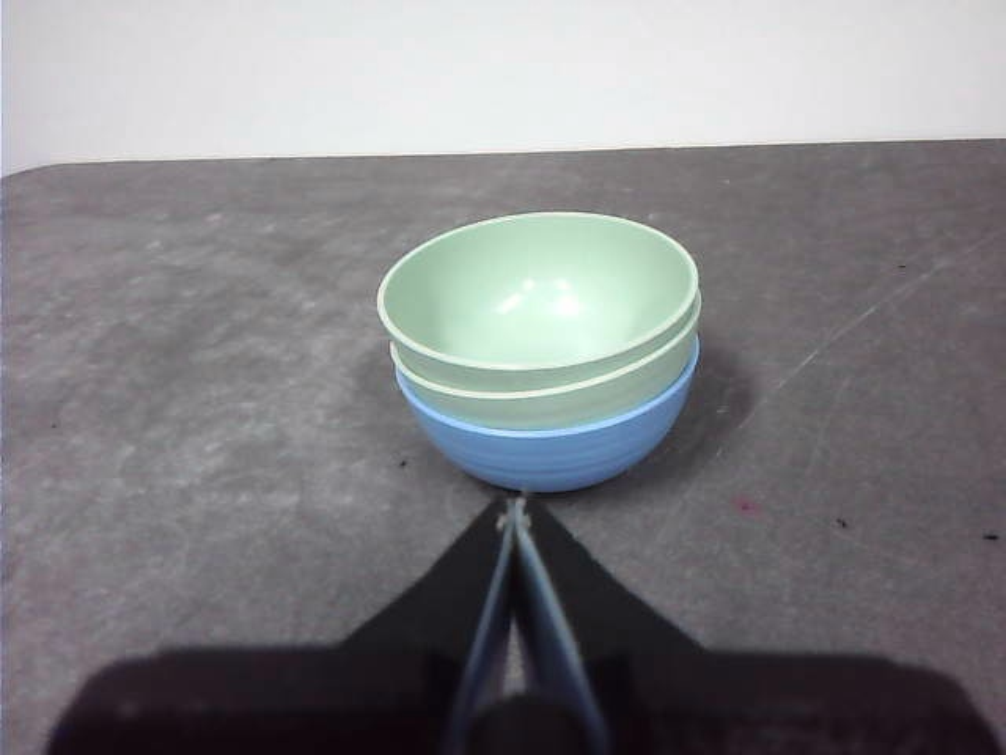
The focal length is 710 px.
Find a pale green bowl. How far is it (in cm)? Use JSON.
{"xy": [539, 299], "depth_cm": 36.4}
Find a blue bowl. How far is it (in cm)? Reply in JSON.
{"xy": [574, 456], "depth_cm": 27.3}
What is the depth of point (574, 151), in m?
0.750
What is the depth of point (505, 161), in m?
0.748
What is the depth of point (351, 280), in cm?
53.4
